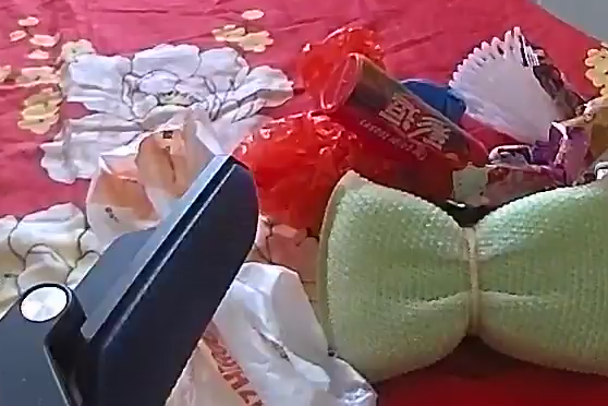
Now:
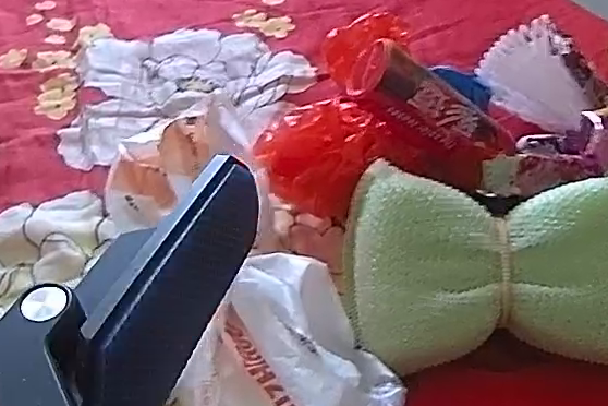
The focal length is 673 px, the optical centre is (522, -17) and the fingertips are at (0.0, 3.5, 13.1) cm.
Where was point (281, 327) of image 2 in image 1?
[254, 334]
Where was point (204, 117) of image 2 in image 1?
[180, 131]
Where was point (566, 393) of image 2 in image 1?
[536, 399]
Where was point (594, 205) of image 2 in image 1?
[562, 214]
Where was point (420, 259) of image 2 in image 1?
[391, 267]
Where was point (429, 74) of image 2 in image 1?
[401, 87]
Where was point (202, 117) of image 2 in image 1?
[178, 131]
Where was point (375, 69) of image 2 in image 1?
[346, 83]
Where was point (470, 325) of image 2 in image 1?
[441, 332]
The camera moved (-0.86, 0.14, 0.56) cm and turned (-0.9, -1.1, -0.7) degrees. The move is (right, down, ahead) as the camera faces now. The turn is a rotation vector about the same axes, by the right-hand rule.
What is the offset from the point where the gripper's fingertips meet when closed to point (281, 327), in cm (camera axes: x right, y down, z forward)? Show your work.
In image 1: (254, 334)
Lens distortion: too large to triangulate
Depth ≈ 18.0 cm
Right of the camera ≈ -7.5 cm
Down from the camera ≈ 10.7 cm
Offset = (right, down, depth) − fingertips = (-7.5, 10.7, 18.0) − (0.0, 3.5, 13.1) = (-7.5, 7.2, 4.9) cm
Is that point where the fingertips would close? no
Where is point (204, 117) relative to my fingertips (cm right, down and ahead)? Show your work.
In image 1: (180, 131)
Lens distortion: too large to triangulate
Depth ≈ 24.2 cm
Right of the camera ≈ -12.6 cm
Down from the camera ≈ 5.3 cm
Offset = (right, down, depth) − fingertips = (-12.6, 5.3, 24.2) − (0.0, 3.5, 13.1) = (-12.6, 1.8, 11.1) cm
Is that point where the fingertips would close? no
